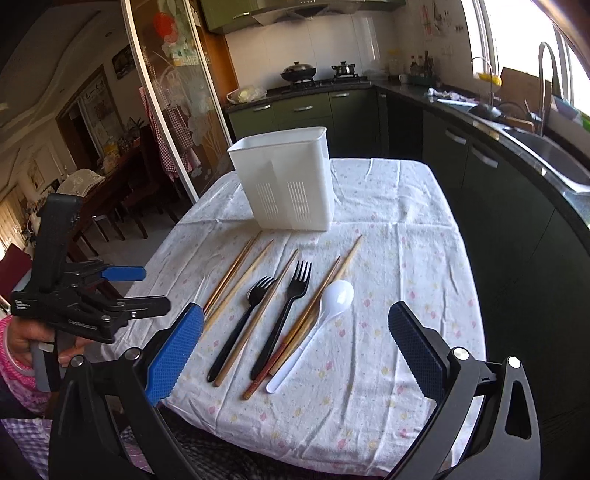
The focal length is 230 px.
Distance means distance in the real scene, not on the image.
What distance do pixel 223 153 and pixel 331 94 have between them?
99.4cm

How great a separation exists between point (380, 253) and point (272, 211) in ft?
0.60

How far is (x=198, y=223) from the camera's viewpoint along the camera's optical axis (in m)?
0.47

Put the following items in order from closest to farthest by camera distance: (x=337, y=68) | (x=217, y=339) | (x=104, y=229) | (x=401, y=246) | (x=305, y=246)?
(x=217, y=339) < (x=401, y=246) < (x=305, y=246) < (x=337, y=68) < (x=104, y=229)

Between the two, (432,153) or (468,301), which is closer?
(468,301)

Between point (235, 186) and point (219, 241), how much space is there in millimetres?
217

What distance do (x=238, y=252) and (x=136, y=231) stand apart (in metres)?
2.36

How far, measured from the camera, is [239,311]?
290 mm

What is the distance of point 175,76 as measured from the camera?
3.263 ft

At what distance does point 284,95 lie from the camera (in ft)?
5.07

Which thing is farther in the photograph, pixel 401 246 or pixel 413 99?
pixel 413 99

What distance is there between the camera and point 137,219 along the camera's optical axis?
5.941 ft

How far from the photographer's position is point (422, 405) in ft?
0.51

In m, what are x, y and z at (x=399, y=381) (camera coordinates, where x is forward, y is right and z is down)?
(0.181, 0.107, 0.139)

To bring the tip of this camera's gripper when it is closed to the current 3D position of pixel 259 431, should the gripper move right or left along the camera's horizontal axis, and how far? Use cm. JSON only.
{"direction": "left", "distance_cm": 3.5}

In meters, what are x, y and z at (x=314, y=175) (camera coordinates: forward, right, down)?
(0.296, 0.029, -0.091)

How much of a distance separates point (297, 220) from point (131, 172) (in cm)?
211.7

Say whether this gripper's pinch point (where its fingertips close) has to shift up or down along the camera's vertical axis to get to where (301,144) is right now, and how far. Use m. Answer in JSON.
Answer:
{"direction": "up", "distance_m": 0.160}

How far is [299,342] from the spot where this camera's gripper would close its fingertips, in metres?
0.14

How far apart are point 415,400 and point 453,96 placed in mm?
1274

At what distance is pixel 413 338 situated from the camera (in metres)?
0.08

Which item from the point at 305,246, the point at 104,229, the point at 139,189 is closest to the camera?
the point at 305,246

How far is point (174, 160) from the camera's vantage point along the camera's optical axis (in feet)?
3.52

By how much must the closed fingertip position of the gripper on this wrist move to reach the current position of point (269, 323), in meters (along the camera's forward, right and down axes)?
(0.139, -0.031, 0.061)

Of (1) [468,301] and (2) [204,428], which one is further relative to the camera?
(1) [468,301]

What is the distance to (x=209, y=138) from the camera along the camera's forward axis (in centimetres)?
146.8

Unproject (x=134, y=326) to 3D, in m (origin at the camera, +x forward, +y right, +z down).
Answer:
(0.296, -0.268, 0.139)
